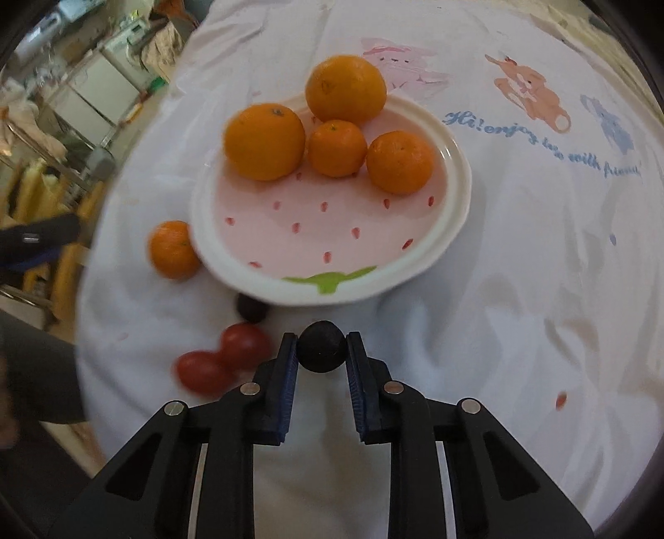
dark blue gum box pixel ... Dark blue gum box not visible
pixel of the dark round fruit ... 322,349
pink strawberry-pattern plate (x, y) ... 415,266
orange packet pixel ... Not visible
